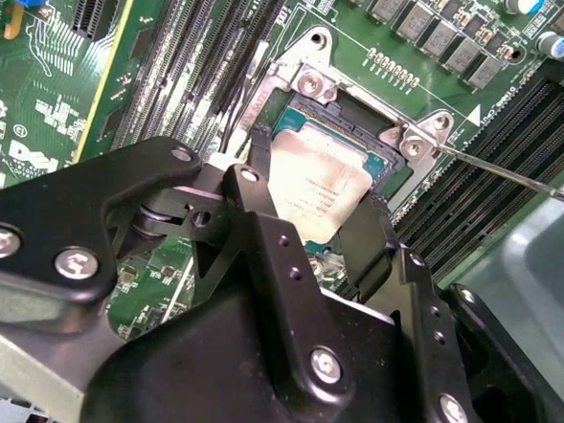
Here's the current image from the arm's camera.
In this image, the depth of the point at column 448, row 108 is roughly 14.0cm.
From the viewpoint of this photo, the cpu at column 316, row 185 is 14.4cm away.
Measured from the camera, the point at column 313, row 251 sits behind the motherboard socket at column 329, row 111 by 3.2cm.
From the viewpoint, the point at column 120, row 295 is farther than the point at column 60, row 59 by approximately 6.5cm.
The point at column 287, row 233 appears at a camera distance of 8.6cm.
The range from the camera to the point at column 495, row 220 is 16.5cm.
